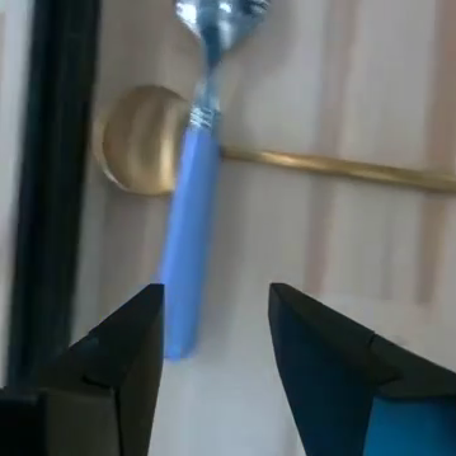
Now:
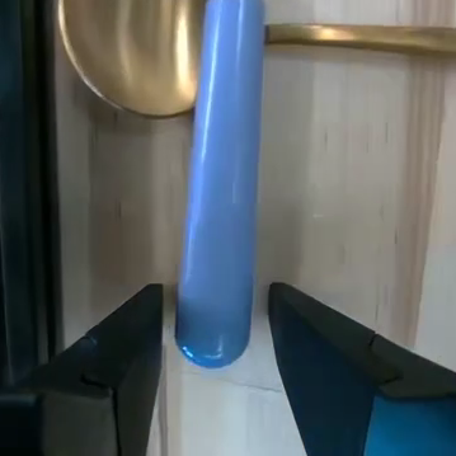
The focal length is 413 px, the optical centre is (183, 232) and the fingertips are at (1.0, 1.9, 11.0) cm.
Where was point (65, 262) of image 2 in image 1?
[82, 282]
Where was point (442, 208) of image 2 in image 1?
[332, 268]
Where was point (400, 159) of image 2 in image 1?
[305, 234]
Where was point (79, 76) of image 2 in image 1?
[102, 169]
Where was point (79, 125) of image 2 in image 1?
[100, 197]
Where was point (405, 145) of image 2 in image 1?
[309, 226]
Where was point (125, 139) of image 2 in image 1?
[127, 207]
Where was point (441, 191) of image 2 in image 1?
[331, 256]
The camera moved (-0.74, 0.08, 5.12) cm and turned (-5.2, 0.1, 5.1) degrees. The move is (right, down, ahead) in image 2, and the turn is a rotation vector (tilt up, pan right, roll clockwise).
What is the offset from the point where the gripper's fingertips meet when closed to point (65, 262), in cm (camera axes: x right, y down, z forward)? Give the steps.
Match in image 1: (82, 282)
Lens distortion: small
With the camera's turn undone = (82, 282) rotated by (5.2, -0.1, -5.1) degrees = (85, 253)
Shift in x = 85 - 65 = 20 px
Pixels from centre = 85 - 183 = -98 px
Depth = (focal length * move right - pixels from centre * move ahead) / shift = (413 * (-0.74) - (-98) * 5.12) / 20 = (-305.62 - (-501.76)) / 20 = 196.14 / 20 = 9.8 cm
Right of the camera = (x - centre x) * depth / focal length = (65 - 183) * 9.8 / 413 = -2.8 cm
Down from the camera = (y - centre y) * depth / focal length = (262 - 232) * 9.8 / 413 = 0.7 cm
Offset = (right, down, depth) - fingertips = (-2.8, 0.7, 9.8) - (1.0, 1.9, 11.0) = (-3.8, -1.2, -1.2) cm
Is that point where the fingertips would close? maybe
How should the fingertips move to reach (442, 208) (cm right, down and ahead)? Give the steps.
Match in image 1: (332, 268)
Lens distortion: small
With the camera's turn undone = (332, 268) rotated by (5.2, -0.1, -5.1) degrees = (332, 217)
Shift in x = 332 - 442 = -110 px
Pixels from centre = 332 - 183 = 149 px
Depth = (focal length * move right - pixels from centre * move ahead) / shift = (413 * (-0.74) - 149 * 5.12) / (-110) = (-305.62 - 762.88) / (-110) = -1068.5 / (-110) = 9.7 cm
Right of the camera = (x - centre x) * depth / focal length = (442 - 183) * 9.7 / 413 = 6.1 cm
Down from the camera = (y - centre y) * depth / focal length = (208 - 232) * 9.7 / 413 = -0.6 cm
Offset = (right, down, depth) - fingertips = (6.1, -0.6, 9.7) - (1.0, 1.9, 11.0) = (5.1, -2.5, -1.3) cm
Is that point where the fingertips would close? no
